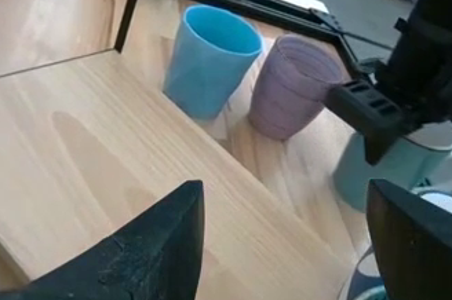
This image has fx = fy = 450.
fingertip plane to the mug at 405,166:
12.2 inches
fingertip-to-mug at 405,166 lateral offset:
right 5.7 inches
